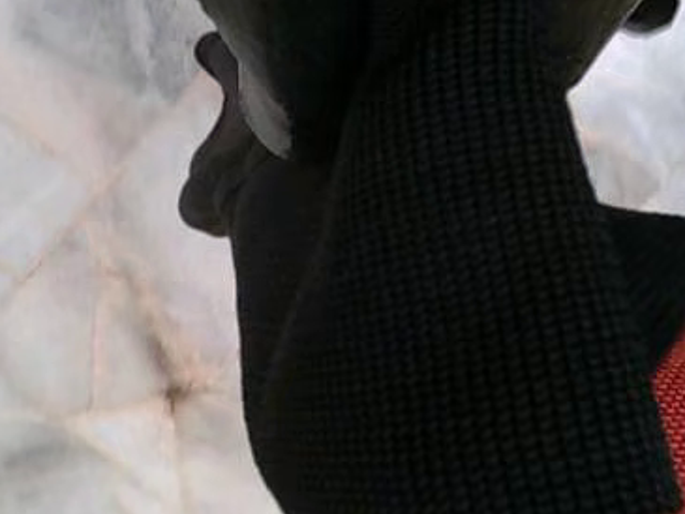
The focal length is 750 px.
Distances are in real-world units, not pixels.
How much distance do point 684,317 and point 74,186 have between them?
0.777 metres

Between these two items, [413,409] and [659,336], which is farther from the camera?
[659,336]

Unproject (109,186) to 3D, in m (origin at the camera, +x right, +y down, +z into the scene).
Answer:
(-0.247, -0.076, 0.792)

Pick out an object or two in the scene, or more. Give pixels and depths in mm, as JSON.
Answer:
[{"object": "garment", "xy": [477, 362], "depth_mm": 56}]

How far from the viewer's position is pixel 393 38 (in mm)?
59

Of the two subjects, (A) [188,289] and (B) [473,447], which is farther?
(A) [188,289]

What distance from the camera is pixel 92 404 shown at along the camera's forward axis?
0.872m

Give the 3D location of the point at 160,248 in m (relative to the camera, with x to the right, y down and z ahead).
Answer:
(-0.198, -0.010, 0.819)

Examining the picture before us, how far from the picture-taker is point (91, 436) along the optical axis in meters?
0.886

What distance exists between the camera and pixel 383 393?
0.059m

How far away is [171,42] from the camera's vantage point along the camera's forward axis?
2.485ft

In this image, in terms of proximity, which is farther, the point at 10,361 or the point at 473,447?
the point at 10,361

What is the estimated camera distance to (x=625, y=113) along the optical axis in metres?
0.793

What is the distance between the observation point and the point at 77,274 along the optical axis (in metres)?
0.821

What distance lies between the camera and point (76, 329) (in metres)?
0.840

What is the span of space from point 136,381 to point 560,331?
0.864 m

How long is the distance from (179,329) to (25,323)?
0.552 ft
